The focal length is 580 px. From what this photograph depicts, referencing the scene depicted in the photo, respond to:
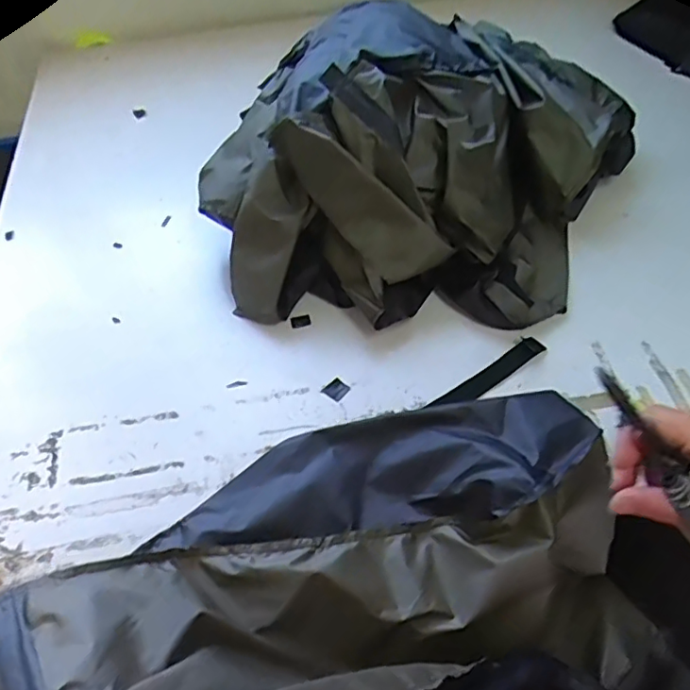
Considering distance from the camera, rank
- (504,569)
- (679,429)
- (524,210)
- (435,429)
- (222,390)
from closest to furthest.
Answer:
(679,429) < (504,569) < (435,429) < (222,390) < (524,210)

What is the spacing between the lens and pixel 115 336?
1.911 feet

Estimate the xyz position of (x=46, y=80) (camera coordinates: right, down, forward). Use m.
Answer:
(-0.447, -0.395, 0.862)

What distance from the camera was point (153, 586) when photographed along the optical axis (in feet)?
1.18

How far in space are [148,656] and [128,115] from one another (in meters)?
0.72

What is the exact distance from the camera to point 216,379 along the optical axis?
1.784ft

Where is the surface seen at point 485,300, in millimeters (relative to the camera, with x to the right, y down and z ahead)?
(134, -42, 556)

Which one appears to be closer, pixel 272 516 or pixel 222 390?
pixel 272 516

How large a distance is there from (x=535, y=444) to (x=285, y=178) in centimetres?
32.6

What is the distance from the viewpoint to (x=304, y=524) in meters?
0.45

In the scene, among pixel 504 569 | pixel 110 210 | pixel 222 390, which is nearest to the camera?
pixel 504 569

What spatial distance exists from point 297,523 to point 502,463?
0.542 feet

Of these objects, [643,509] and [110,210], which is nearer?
[643,509]

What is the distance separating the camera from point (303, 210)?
55.2 centimetres

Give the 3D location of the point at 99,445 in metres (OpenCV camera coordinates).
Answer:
(-0.220, 0.090, 0.509)

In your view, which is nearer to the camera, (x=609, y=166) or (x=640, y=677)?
(x=640, y=677)

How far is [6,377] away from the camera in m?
0.56

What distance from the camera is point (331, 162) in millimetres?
518

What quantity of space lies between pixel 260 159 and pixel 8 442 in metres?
0.35

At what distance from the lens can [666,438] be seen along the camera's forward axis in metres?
0.36

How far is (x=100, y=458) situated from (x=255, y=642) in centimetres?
22.6

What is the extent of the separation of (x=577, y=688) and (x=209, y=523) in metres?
0.30

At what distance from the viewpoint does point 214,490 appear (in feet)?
1.58
